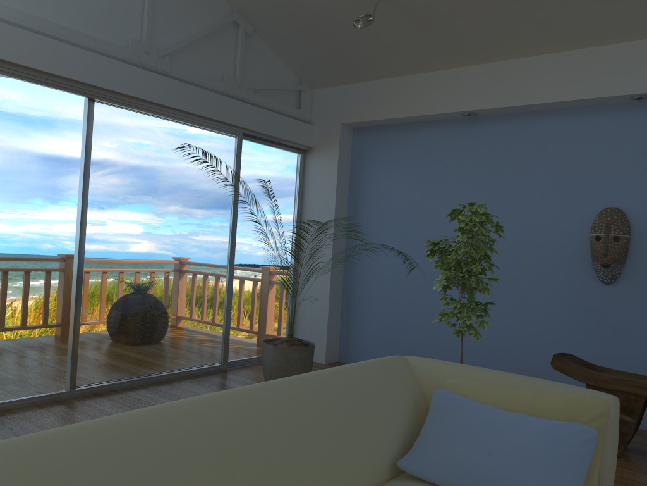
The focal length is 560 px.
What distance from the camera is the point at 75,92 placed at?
3.52m

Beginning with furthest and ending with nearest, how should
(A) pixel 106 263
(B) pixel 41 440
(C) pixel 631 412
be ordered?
(A) pixel 106 263, (C) pixel 631 412, (B) pixel 41 440

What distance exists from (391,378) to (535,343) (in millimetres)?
2490

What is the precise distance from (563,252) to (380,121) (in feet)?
6.24

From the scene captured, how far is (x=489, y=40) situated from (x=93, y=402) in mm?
3659

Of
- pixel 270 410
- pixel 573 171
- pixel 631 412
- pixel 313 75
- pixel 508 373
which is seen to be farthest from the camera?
pixel 313 75

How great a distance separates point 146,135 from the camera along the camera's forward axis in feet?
13.0

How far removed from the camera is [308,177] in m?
5.33

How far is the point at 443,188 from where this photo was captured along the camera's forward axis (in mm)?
4685

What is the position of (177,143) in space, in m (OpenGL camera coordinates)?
(-1.08, 0.74, -4.17)

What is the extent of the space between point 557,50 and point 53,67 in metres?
3.34

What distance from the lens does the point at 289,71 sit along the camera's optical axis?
16.9 ft

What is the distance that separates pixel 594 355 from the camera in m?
3.93

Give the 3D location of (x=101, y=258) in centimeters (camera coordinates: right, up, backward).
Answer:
(-148, -10, -372)

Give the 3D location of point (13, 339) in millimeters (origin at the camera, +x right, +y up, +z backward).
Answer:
(-1830, -569, -3309)

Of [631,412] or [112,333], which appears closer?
[631,412]

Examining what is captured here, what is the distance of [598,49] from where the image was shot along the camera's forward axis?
12.5 ft

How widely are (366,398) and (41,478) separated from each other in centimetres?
107

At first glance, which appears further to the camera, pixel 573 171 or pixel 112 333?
pixel 573 171

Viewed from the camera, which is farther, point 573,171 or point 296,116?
point 296,116

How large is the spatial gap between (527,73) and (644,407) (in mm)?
2373

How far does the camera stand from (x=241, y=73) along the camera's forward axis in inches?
181

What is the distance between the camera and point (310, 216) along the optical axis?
208 inches
